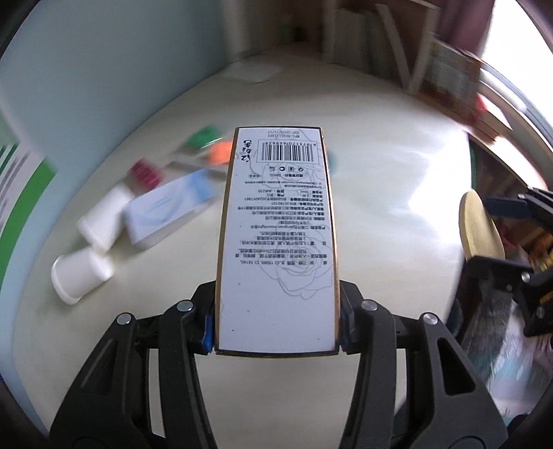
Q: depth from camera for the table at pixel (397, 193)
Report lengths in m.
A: 0.269 m
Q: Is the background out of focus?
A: Yes, it's blurry
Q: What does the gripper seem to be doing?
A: Holding up a box
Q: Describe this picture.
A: A black gripper holds a white box covered in printed text and a barcode above a pale surface, with several blurry small items behind it.
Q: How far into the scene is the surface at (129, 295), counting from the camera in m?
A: 0.220 m
